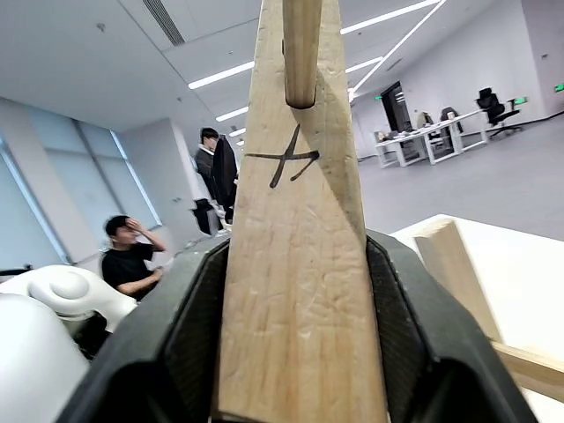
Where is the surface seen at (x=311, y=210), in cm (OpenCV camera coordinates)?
(0.6, -0.4, 8.2)

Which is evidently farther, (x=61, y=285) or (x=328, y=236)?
(x=61, y=285)

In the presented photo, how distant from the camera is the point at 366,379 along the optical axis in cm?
6.3

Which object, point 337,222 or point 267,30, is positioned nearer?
point 337,222

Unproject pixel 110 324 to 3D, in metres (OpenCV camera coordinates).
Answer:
(-0.215, 0.119, 0.319)

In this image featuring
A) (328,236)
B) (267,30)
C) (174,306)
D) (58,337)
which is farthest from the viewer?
(58,337)

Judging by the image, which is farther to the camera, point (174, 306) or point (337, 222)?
point (337, 222)

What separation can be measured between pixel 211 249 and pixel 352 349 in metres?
0.046

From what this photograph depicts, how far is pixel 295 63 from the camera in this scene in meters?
0.091

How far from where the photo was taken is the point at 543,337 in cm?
34.6

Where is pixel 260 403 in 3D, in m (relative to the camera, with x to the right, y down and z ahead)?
(-0.007, 0.043, 0.064)

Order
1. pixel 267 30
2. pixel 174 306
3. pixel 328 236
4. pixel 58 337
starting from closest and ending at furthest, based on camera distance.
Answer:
pixel 174 306, pixel 328 236, pixel 267 30, pixel 58 337

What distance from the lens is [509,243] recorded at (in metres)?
0.581

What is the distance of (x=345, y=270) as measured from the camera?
7.4 cm

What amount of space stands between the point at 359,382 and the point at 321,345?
12mm

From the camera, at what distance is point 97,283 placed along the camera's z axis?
32.1cm

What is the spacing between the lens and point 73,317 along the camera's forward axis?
285 mm

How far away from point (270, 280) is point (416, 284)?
0.037m

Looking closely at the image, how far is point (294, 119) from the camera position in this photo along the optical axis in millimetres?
97

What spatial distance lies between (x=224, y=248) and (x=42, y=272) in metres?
0.326

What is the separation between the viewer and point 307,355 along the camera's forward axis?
0.067 metres

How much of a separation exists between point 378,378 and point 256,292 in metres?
0.036

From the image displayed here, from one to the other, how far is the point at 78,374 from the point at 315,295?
0.254 m
